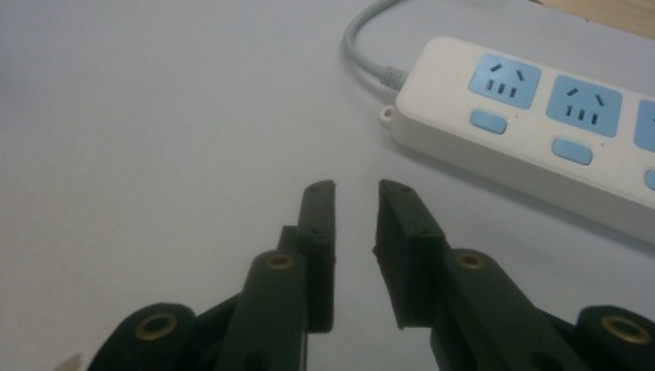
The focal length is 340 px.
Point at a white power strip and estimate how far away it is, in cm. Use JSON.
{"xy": [541, 122], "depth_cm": 17.5}
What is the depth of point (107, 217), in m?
0.19
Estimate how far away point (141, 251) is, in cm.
18.3
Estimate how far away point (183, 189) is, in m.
0.20
